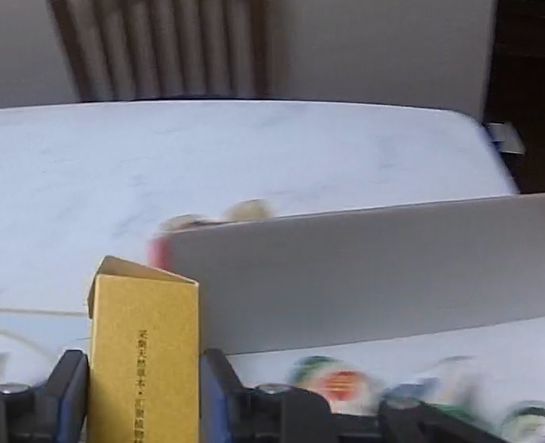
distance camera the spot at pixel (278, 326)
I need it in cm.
36.8

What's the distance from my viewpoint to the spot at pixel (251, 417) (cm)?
10.2

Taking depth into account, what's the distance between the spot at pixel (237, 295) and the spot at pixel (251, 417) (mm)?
245

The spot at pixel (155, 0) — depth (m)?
1.173

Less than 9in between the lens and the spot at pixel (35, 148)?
no

